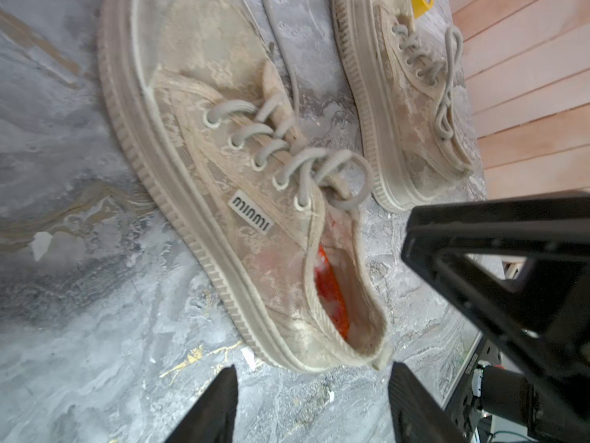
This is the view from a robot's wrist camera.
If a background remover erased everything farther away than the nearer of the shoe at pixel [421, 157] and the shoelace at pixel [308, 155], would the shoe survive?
No.
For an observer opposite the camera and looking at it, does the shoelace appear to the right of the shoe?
Yes.
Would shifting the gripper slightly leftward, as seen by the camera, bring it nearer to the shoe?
No.
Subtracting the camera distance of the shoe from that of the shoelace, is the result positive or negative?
Negative.
